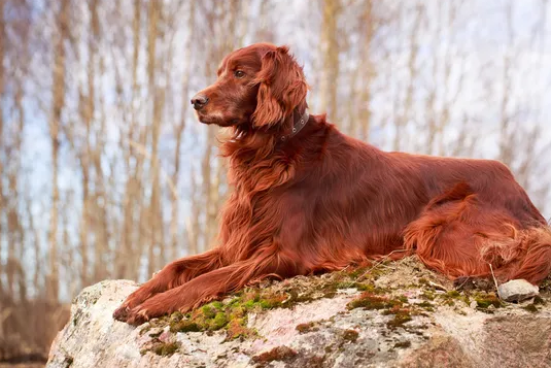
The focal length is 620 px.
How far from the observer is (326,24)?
11.6 m

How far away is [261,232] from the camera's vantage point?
148 inches

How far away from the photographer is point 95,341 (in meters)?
4.03

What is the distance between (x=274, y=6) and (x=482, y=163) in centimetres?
943

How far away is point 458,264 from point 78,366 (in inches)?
98.6

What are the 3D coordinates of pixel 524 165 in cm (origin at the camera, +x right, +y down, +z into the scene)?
(570, -42, 1407)

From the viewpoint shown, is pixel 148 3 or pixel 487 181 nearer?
pixel 487 181

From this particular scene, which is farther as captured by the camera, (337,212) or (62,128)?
(62,128)

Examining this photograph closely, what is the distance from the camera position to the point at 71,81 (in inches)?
540

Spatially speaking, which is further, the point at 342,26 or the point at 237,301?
the point at 342,26

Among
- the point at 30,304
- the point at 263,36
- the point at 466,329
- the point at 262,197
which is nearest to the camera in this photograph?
the point at 466,329

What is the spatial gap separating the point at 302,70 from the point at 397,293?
150 centimetres

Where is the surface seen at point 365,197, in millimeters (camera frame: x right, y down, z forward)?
(573, 86, 3937)

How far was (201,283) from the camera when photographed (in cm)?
369

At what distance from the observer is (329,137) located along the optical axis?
4039mm

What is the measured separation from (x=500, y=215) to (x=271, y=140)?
1.53 metres

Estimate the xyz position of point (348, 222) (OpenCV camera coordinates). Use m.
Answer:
(0.46, 0.24, 3.89)

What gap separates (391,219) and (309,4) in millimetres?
9943

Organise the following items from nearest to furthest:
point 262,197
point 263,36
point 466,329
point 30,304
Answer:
point 466,329, point 262,197, point 263,36, point 30,304

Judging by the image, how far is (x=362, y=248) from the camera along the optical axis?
12.7 ft

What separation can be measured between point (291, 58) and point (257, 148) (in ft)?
2.01

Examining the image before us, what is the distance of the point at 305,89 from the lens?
381 cm

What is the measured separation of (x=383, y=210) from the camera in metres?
3.95
